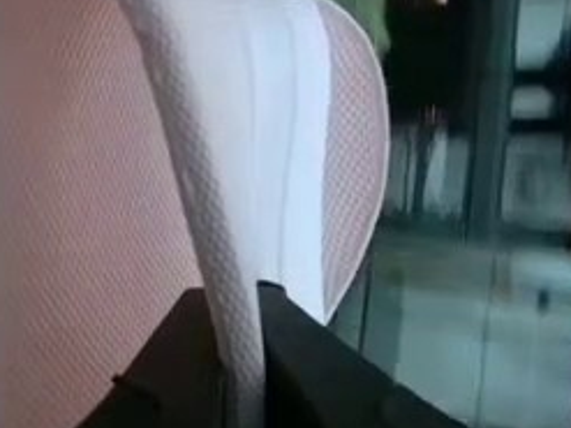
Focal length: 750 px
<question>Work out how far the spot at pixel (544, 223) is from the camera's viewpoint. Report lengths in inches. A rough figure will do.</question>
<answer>102 inches</answer>
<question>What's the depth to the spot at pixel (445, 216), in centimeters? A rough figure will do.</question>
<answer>262 centimeters</answer>
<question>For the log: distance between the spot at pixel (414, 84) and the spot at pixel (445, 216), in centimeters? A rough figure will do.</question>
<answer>45 centimeters</answer>
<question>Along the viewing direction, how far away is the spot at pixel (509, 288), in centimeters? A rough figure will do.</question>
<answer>272 centimeters</answer>
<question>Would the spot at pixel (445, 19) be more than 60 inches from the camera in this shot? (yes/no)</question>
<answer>yes</answer>
